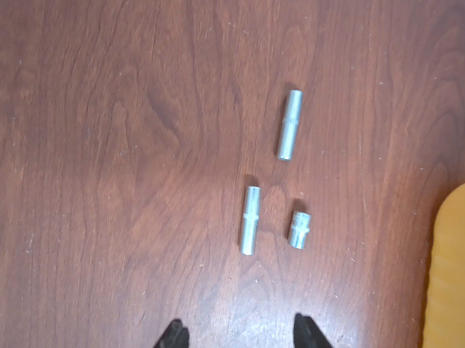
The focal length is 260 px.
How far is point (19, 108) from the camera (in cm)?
17.8
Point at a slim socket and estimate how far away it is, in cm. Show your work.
Location: (291, 118)
Edges: (284, 160), (296, 90)
Span in pixels = √((296 − 284)² + (160 − 90)²) = 71 px
Physical span ≈ 4.9 cm
Depth = focal length × physical span ÷ span in pixels = 260 × 4.9 ÷ 71 = 17.9 cm
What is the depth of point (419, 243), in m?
0.21
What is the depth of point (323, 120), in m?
0.20
